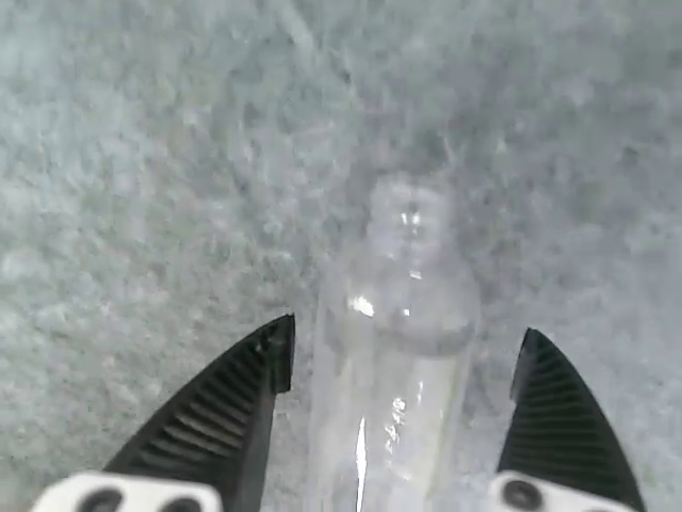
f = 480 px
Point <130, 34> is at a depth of 0.121 m.
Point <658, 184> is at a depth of 0.131 m.
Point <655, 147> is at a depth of 0.127 m.
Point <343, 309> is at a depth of 0.145 m.
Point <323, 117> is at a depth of 0.127 m.
